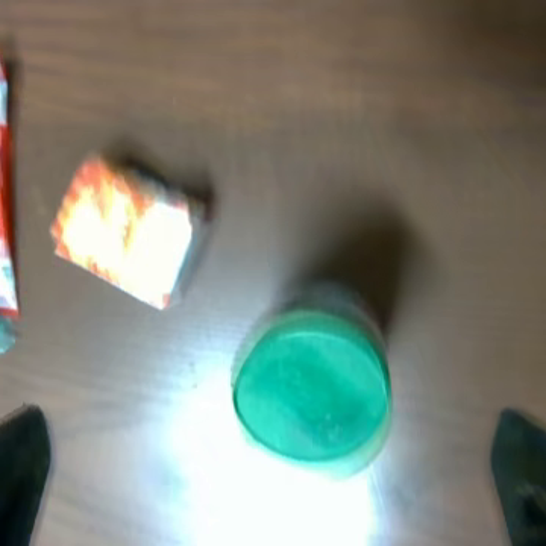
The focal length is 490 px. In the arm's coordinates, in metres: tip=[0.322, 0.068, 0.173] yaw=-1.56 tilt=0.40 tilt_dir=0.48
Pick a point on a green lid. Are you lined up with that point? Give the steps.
Green lid: pixel (311, 402)
Spot straight below the gripper: (312, 346)
Offset right in the picture ≈ 0.001 m
Offset up in the picture ≈ -0.021 m
Picture right, in the arm's axes = (cos(yaw), sin(yaw)) = (cos(-1.56), sin(-1.56)) = (0.011, -1.000)
Picture up, in the arm's axes = (-sin(yaw), cos(yaw)) = (1.000, 0.011)
Move = offset right * picture right + offset up * picture up = 0.001 * (0.011, -1.000) + (-0.021) * (1.000, 0.011) = (-0.021, -0.001) m
New position = tip + move = (0.322, 0.068) + (-0.021, -0.001) = (0.301, 0.067) m
Distance to move = sqrt((-0.021)^2 + (-0.001)^2) = 0.021 m
Lined up (within 0.02 m)? 0.021 >= 0.02, so no
